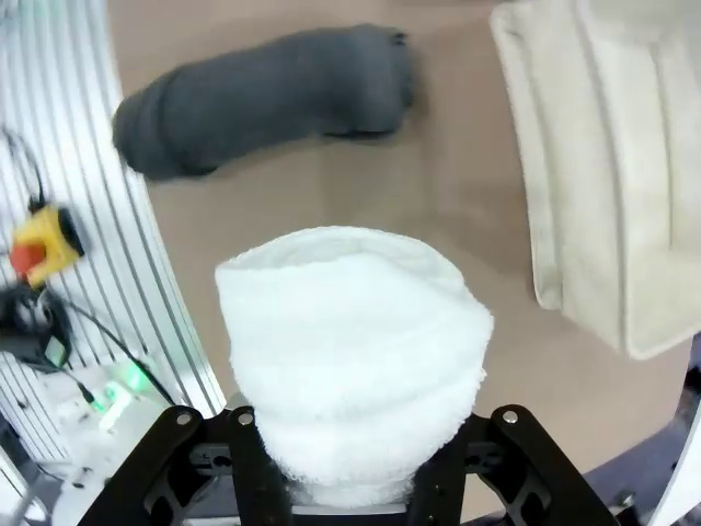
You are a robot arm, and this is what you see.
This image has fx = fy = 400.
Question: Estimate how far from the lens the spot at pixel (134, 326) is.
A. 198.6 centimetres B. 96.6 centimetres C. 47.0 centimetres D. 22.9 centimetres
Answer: C

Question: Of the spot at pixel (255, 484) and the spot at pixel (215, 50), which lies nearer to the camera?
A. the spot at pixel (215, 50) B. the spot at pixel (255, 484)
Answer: B

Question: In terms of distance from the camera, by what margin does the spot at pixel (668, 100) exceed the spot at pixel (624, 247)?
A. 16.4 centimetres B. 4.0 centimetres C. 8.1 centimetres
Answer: C

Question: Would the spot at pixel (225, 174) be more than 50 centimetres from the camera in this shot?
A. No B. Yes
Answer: A

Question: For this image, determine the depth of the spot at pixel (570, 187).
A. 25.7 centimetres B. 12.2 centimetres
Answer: A

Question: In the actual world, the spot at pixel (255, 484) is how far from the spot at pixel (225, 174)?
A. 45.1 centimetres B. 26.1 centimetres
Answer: B

